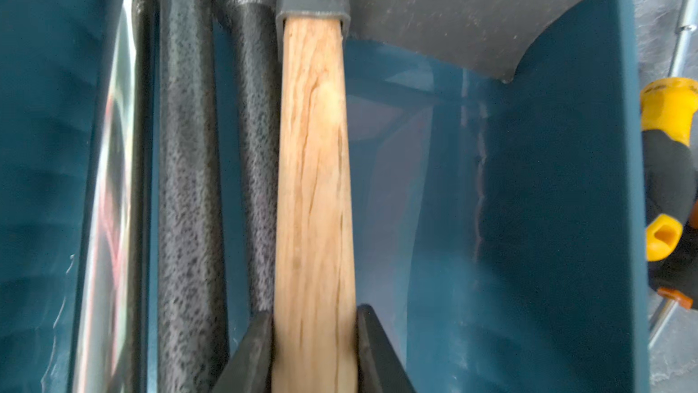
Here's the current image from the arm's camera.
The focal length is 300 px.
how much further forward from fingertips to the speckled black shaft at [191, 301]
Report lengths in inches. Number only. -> 0.2
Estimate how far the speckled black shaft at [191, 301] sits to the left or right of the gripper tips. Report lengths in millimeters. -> 40 left
